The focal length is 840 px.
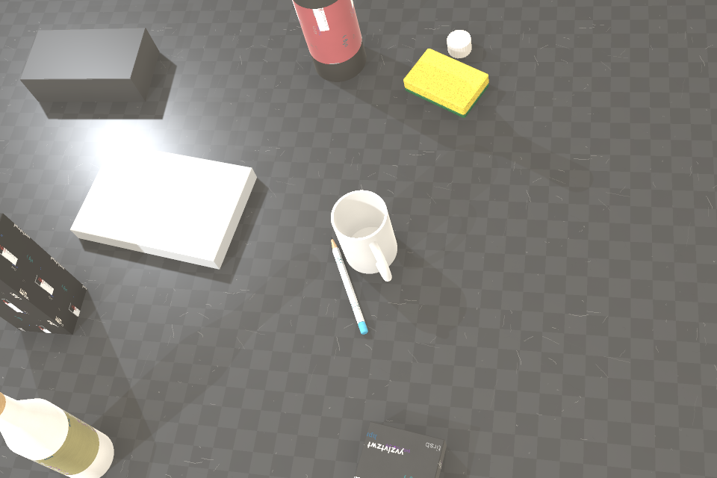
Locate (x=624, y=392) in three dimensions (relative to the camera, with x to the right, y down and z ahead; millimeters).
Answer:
(294, 170, 932)

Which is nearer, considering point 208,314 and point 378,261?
point 378,261

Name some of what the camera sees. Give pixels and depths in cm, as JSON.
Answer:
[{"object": "cap", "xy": [458, 43], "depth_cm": 116.7}, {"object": "box", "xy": [91, 65], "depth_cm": 121.9}]

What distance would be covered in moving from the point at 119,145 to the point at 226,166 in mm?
169

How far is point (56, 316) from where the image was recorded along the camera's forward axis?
3.426 feet

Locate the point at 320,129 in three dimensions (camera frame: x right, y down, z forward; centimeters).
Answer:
(-5.2, -15.2, 116.6)

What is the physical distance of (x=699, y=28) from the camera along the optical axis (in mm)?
1137

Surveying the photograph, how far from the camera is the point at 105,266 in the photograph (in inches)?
44.24

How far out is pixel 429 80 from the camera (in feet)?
3.749

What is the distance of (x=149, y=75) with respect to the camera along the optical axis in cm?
125.1

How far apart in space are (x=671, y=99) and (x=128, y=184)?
2.389 feet

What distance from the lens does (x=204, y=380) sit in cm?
102.4

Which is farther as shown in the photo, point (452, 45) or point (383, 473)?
point (452, 45)

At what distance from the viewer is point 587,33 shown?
1.164m

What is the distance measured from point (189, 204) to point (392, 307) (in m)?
0.308

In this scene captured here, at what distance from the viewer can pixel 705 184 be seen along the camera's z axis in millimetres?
1030

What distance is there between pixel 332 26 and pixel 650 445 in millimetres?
638

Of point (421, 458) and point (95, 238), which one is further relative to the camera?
point (95, 238)
